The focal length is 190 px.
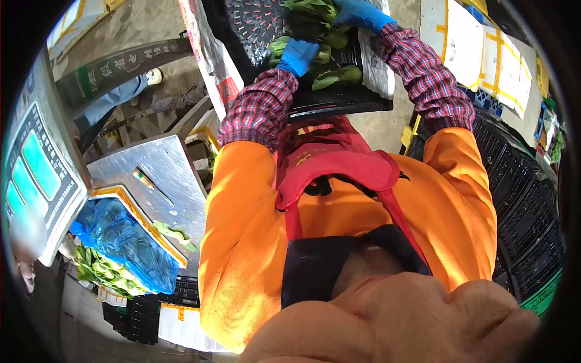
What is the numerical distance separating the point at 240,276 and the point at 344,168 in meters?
0.20

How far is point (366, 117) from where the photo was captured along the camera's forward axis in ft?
4.03

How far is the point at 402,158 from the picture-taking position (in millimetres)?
260

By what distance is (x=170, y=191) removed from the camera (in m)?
0.52

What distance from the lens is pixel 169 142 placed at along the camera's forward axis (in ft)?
1.29

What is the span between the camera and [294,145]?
486 mm

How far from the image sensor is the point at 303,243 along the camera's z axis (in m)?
0.17

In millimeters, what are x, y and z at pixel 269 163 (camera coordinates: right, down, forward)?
(-29, -37, 258)

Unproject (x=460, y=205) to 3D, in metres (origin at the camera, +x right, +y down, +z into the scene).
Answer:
(0.203, 0.019, 0.149)

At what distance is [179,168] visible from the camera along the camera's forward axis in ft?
1.50

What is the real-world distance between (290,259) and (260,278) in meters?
0.03

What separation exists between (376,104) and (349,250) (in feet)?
1.16

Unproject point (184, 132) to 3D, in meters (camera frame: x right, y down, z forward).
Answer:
(-0.280, -0.154, 0.423)

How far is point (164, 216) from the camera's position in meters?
0.61

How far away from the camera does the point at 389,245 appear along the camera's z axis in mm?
163
